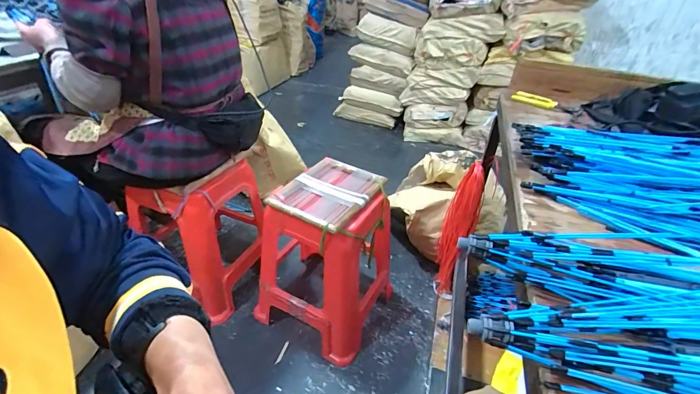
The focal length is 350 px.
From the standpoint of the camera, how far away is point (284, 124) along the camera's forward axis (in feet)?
8.540

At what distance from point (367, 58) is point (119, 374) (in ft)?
8.022

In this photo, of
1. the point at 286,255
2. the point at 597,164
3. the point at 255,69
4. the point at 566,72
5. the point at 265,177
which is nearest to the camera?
the point at 597,164

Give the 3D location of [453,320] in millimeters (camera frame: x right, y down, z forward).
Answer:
(352, 420, 1202)

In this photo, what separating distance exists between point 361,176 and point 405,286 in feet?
1.812

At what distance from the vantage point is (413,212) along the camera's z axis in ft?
4.475

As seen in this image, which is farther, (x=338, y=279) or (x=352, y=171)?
(x=352, y=171)

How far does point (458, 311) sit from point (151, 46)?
45.45 inches

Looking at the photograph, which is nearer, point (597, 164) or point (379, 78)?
point (597, 164)

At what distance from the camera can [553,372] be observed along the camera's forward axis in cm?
31.5

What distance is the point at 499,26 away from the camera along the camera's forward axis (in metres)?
2.123

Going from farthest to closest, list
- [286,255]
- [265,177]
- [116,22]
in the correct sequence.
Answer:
[265,177]
[286,255]
[116,22]

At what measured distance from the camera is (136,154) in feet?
2.857

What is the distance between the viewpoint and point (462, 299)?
1233 mm

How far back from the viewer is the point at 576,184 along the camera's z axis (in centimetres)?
55.8

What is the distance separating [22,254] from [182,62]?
2.403 feet

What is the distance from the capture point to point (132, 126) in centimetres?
88.4

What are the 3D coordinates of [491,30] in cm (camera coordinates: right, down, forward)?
(86.2, -101.5, 216.1)

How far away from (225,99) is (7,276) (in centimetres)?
85.9

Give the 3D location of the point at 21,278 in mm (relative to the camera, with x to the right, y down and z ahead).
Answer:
(-175, 44, 189)

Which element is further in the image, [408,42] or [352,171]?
[408,42]

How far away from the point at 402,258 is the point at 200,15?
1.146 m

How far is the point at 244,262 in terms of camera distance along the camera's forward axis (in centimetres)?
131.8
